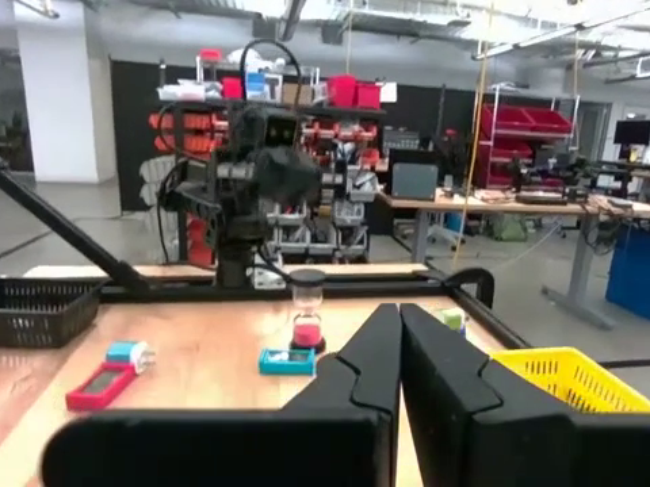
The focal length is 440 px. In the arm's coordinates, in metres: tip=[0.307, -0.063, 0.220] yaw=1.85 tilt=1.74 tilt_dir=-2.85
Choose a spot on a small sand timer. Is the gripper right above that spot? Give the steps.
Small sand timer: pixel (308, 277)
Going straight down, the gripper lands: below the picture
Gap right in the picture ~ -0.063 m
Gap up in the picture ~ 0.421 m
Picture right, in the arm's axes = (cos(yaw), sin(yaw)) = (cos(1.85), sin(1.85)) = (-0.276, 0.961)
Picture up, in the arm's axes = (-sin(yaw), cos(yaw)) = (-0.961, -0.276)
Move = gap right * picture right + gap up * picture up = -0.063 * (-0.276, 0.961) + 0.421 * (-0.961, -0.276) = (-0.387, -0.177) m
Goal = tip + move = (0.307, -0.063) + (-0.387, -0.177) = (-0.080, -0.240) m
Length of the move = sqrt((-0.387)**2 + (-0.177)**2) = 0.426 m
Lined up (within 0.02 m)? 0.426 >= 0.02, so no
